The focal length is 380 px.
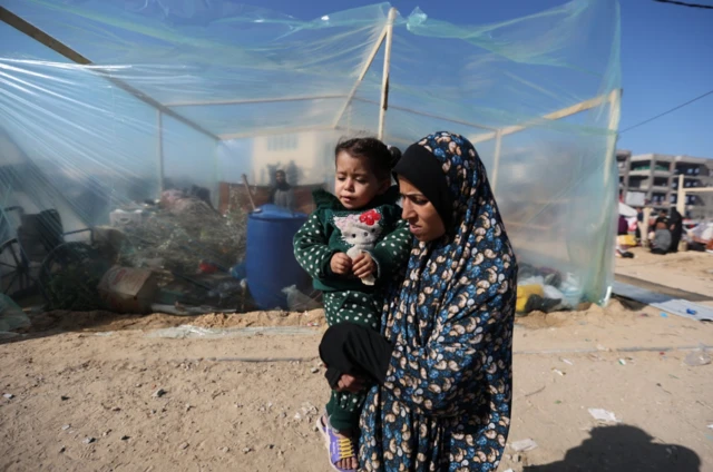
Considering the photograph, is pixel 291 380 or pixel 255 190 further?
pixel 255 190

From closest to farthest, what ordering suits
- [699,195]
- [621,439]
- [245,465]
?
[245,465] < [621,439] < [699,195]

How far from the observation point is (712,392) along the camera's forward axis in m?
3.23

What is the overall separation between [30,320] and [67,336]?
2.36 ft

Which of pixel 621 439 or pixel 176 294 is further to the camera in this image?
pixel 176 294

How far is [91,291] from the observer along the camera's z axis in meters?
4.30

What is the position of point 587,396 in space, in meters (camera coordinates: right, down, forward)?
(1.89, 1.32, 3.11)

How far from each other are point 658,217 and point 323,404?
13347mm

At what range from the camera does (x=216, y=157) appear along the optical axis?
5000 millimetres

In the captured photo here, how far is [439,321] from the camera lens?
1.03m

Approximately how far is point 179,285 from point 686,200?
76.4 feet

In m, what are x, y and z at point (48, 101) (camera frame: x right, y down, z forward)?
(-3.24, -1.41, 3.99)

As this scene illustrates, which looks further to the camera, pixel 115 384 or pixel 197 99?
pixel 197 99

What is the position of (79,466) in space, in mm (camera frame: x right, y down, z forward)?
(-1513, 1264, 2076)

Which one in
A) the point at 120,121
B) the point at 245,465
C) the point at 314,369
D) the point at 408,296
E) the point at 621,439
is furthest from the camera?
the point at 120,121

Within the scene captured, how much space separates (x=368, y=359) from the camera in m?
1.05

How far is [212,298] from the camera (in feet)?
15.0

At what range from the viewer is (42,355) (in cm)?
327

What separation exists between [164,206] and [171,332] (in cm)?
149

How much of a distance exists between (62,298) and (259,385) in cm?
281

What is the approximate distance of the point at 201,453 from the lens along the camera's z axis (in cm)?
222

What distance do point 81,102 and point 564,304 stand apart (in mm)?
6372

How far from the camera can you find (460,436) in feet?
3.74
